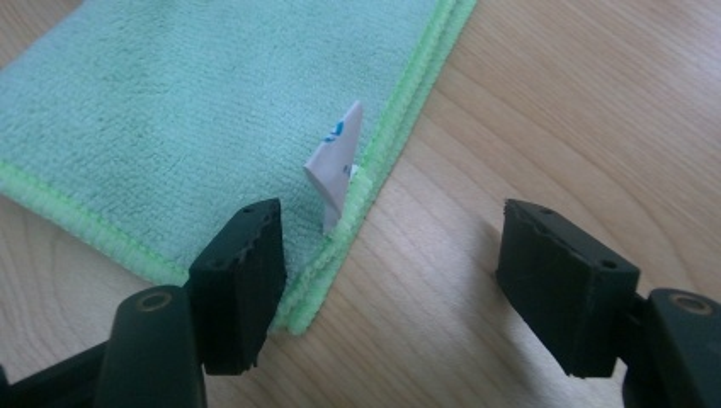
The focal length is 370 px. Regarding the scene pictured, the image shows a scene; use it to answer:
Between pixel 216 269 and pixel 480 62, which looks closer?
pixel 216 269

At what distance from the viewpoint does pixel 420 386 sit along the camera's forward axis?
0.319ft

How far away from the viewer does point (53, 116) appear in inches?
4.30

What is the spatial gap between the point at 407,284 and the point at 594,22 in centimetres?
12.0

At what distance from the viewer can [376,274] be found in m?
0.107

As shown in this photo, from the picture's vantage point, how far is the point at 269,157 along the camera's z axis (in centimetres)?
10.2

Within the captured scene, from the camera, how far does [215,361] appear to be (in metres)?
0.065

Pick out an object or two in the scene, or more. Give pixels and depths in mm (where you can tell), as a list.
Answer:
- stitched corner hem (339, 245): 106 mm
- small white label (335, 167)

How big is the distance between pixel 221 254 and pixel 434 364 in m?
0.065

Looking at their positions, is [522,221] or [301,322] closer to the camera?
[522,221]

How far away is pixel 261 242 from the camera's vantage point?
7.5 cm

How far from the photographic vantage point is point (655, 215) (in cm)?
11.1

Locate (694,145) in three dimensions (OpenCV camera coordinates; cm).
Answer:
(10.8, -1.9, 11.8)

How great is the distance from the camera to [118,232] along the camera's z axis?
9.6 cm

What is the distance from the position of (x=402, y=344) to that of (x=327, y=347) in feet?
0.067

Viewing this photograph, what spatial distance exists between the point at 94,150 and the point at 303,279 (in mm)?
70

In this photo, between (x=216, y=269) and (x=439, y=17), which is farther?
(x=439, y=17)

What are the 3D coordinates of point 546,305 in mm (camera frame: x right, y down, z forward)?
(37, 20, 73)
